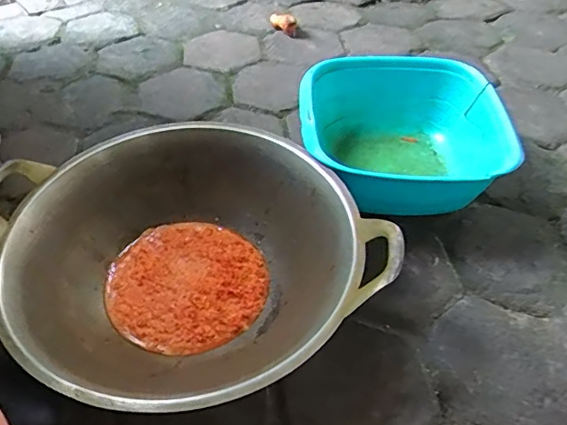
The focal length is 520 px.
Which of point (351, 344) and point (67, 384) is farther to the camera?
point (351, 344)

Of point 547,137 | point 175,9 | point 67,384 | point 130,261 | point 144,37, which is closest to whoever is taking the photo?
point 67,384

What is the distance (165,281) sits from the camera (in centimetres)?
74.0

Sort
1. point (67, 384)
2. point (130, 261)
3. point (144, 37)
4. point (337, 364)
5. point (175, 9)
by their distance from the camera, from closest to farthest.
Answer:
point (67, 384), point (337, 364), point (130, 261), point (144, 37), point (175, 9)

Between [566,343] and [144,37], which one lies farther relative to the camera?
[144,37]

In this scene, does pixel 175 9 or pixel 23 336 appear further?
pixel 175 9

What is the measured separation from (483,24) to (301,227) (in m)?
0.907

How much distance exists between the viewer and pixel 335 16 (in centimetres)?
136.4

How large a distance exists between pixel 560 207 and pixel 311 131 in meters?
0.438

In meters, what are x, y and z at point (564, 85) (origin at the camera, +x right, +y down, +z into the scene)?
(0.587, -0.267, 1.105)

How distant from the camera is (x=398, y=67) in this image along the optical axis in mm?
935

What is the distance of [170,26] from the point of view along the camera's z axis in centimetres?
134.1

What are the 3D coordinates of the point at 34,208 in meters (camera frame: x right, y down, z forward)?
(-0.343, -0.005, 0.700)

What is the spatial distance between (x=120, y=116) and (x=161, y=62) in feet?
0.694

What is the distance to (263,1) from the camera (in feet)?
4.840

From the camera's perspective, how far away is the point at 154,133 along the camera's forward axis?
0.812m

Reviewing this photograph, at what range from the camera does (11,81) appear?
44.05 inches

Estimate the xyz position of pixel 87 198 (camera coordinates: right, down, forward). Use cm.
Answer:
(-30.2, -2.1, 78.6)

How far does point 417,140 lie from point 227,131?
0.376m

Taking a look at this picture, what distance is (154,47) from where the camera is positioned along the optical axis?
4.103 ft

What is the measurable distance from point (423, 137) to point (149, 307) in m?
0.587

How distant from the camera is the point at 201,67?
1.188 metres

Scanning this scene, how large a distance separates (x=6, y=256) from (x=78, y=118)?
0.495 m
